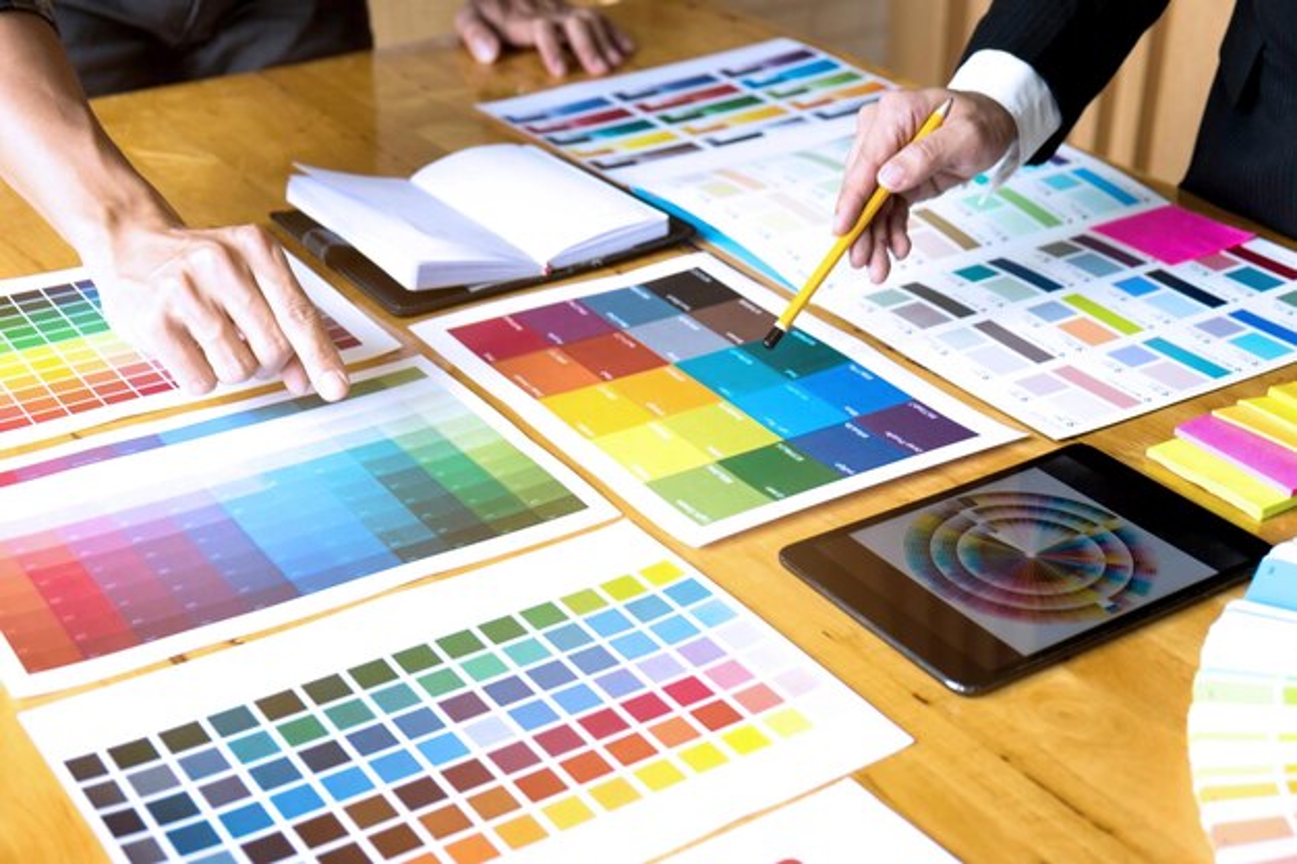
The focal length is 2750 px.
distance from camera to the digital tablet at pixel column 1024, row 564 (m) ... 1.337
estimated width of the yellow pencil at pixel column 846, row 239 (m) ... 0.008
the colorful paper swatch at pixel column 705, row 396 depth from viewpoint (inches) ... 58.8
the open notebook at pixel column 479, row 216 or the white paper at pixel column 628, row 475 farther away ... open notebook
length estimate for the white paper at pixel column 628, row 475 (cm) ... 32.0
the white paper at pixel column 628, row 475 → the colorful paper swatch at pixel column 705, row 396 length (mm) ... 99
